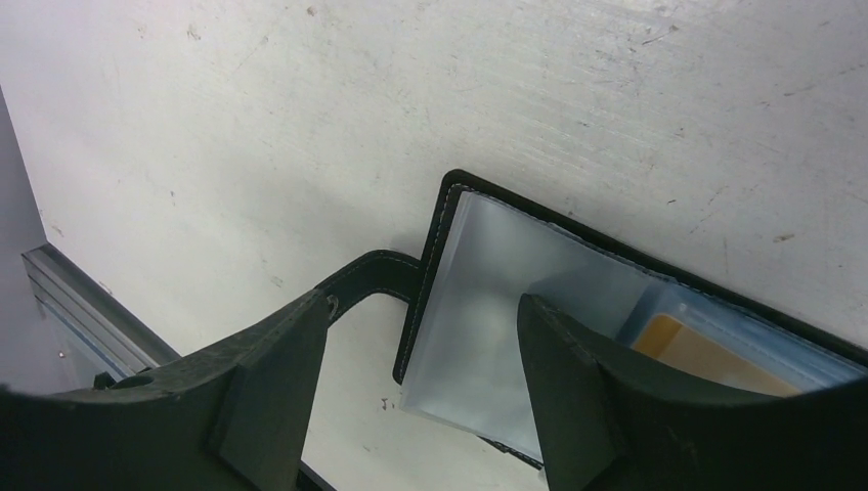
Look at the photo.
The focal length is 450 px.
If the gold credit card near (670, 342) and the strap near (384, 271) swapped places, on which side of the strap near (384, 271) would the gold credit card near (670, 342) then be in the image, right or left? left
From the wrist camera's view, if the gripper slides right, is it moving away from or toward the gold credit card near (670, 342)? toward
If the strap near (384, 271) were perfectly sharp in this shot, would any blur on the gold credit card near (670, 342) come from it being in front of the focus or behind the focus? in front of the focus
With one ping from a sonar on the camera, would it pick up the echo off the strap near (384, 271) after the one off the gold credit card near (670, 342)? yes
